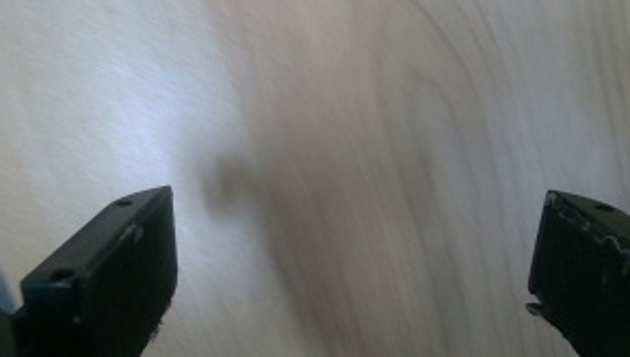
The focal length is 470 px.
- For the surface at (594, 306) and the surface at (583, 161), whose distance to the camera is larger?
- the surface at (583, 161)
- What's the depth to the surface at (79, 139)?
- 4.9 inches
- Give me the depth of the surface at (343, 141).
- 5.0 inches
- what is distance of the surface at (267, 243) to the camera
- 5.2 inches
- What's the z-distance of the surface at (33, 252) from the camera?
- 5.1 inches
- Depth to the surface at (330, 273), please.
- 5.3 inches
